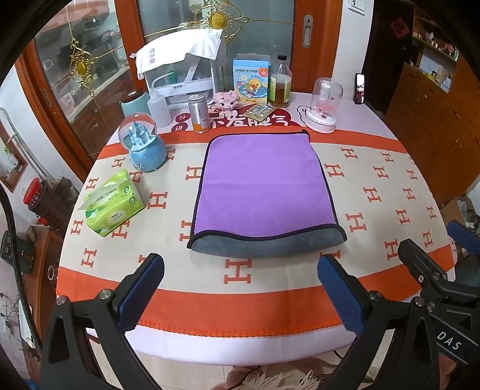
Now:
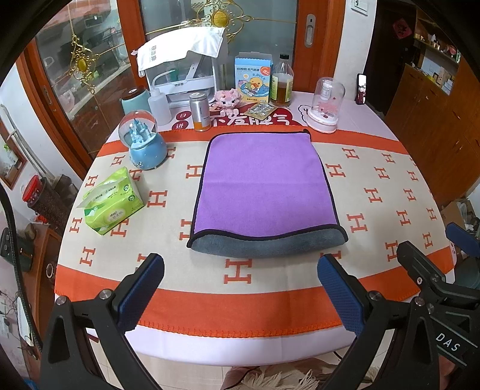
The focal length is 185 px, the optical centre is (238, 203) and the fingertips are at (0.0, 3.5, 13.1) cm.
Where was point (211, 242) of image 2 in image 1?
[211, 243]
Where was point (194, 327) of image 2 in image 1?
[195, 326]
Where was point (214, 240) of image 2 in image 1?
[214, 240]
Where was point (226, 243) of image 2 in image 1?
[226, 243]
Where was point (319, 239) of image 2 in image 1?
[318, 239]
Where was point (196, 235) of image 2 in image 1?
[196, 236]
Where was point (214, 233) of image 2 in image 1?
[213, 234]
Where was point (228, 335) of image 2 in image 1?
[228, 335]
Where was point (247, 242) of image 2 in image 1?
[247, 242]
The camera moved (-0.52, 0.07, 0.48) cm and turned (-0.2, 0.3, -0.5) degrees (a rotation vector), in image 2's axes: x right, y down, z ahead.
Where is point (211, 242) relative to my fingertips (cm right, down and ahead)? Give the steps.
Match in image 1: (211, 243)
Lens distortion: small
Corrected for the turn = (211, 243) rotated by (0.2, -0.3, 0.5) degrees = (210, 242)
Shift in x = 210 − 211 = -1 px, too small to triangulate
Depth by eye ≈ 30.0 cm
Right of the camera ≈ -4.5 cm
Down from the camera ≈ 6.6 cm
Offset = (right, down, depth) − fingertips = (-4.5, 6.6, 30.0) − (0.0, 3.5, 13.1) = (-4.5, 3.1, 16.9) cm
If I closed now, would that point be between the fingertips? no
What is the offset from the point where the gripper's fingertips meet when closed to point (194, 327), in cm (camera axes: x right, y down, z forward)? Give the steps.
Match in image 1: (195, 326)
Lens distortion: too large to triangulate
Depth by eye ≈ 24.8 cm
Right of the camera ≈ -7.2 cm
Down from the camera ≈ 20.3 cm
Offset = (right, down, depth) − fingertips = (-7.2, 20.3, 24.8) − (0.0, 3.5, 13.1) = (-7.2, 16.8, 11.7) cm
If I closed now, would that point be between the fingertips? no
